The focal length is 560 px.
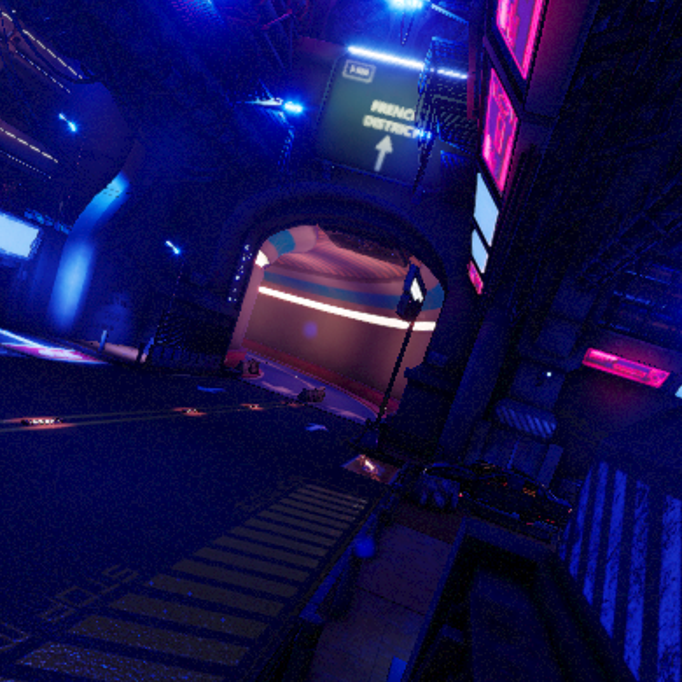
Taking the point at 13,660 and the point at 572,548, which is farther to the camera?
the point at 13,660

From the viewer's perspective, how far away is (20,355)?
65.7ft

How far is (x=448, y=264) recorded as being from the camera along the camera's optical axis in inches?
1183

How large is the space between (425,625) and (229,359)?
36085mm

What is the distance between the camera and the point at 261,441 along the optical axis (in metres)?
19.2

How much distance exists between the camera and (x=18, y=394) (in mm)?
14785

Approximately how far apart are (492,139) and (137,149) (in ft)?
72.6

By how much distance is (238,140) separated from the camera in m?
28.6

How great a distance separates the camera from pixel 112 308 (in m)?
30.0

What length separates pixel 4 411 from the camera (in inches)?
506

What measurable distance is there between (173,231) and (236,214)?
3.83 m

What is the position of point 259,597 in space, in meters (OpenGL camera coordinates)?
(-1.22, -3.85, -7.89)

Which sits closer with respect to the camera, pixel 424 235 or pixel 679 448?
pixel 679 448

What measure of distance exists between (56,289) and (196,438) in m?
14.6

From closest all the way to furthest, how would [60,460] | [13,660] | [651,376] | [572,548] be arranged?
[572,548] < [13,660] < [60,460] < [651,376]

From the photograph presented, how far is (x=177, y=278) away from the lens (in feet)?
104

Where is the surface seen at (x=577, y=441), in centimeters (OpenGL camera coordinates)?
(1231, -537, -2881)

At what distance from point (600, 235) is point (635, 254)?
317 centimetres

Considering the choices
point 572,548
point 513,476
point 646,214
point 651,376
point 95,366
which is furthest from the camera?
point 651,376

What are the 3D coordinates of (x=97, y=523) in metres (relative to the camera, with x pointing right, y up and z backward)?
(-3.92, -2.95, -8.58)

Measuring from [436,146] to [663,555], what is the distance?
1178 inches

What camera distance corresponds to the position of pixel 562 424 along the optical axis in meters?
29.0

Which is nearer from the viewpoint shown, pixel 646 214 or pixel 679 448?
pixel 679 448
